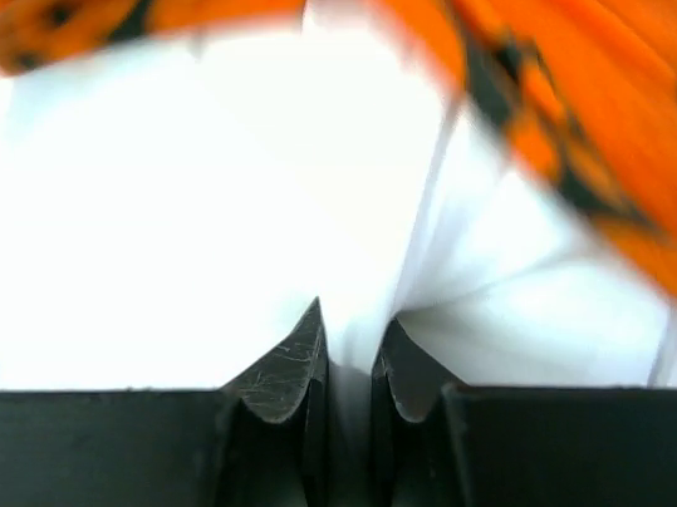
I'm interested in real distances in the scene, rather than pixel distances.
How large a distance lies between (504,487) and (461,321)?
12.6cm

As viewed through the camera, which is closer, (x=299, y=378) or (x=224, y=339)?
(x=299, y=378)

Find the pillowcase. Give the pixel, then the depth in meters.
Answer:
(230, 191), 0.172 meters

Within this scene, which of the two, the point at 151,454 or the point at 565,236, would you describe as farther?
the point at 565,236

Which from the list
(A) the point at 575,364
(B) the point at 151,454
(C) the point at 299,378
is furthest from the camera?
(A) the point at 575,364

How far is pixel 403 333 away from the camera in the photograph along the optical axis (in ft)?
0.359

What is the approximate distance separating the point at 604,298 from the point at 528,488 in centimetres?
14.1

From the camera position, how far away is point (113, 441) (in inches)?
1.26

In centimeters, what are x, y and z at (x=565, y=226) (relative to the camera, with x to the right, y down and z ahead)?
(7.2, -0.9, 15.3)

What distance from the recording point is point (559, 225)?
153 mm

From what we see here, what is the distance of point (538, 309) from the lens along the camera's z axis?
0.151 metres

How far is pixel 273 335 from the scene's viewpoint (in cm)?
15.9

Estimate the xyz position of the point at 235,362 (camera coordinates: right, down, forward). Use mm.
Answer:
(-33, 35, 161)

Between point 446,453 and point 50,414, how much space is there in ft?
0.085

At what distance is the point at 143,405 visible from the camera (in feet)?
0.110

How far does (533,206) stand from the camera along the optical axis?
0.502 ft

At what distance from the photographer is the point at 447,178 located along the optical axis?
0.152m

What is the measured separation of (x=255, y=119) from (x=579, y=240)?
114 mm
